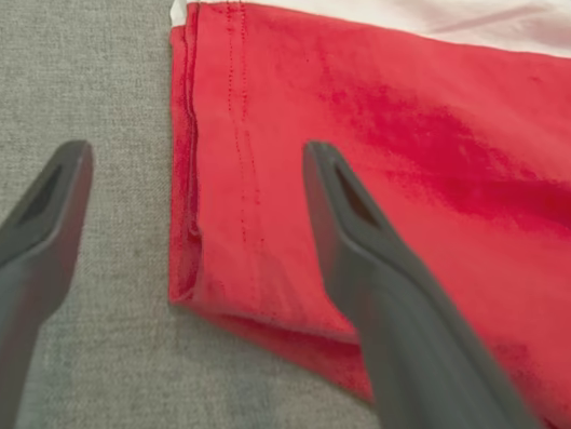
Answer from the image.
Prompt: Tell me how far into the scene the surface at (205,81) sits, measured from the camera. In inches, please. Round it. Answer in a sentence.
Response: The z-distance from the camera to the surface at (205,81) is 7 in.

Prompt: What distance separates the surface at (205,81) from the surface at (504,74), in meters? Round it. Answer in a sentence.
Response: The real-world distance between the surface at (205,81) and the surface at (504,74) is approximately 0.11 m.

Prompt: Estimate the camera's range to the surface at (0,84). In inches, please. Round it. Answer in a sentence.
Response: The distance from the camera to the surface at (0,84) is 6 in.

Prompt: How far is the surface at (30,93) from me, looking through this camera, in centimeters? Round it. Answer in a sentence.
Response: The surface at (30,93) is at a depth of 17 cm.

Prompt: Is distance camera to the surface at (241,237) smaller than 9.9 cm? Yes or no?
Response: No.

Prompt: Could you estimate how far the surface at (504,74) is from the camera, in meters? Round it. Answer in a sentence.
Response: The distance from the camera to the surface at (504,74) is 0.20 m.

